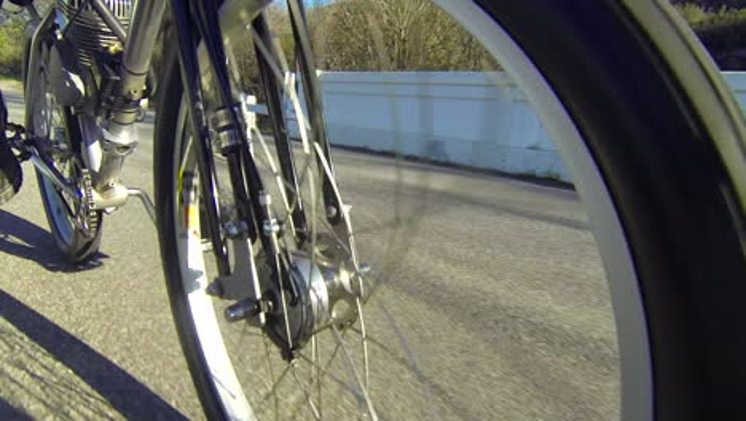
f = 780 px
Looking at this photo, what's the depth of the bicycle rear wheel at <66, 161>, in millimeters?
2016 mm
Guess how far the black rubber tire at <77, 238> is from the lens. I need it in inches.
80.2 in
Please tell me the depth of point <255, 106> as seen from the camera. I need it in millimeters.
1305 mm
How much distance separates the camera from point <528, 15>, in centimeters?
90.0 cm
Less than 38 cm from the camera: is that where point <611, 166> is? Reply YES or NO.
NO
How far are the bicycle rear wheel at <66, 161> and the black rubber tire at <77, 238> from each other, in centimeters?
20.1 cm
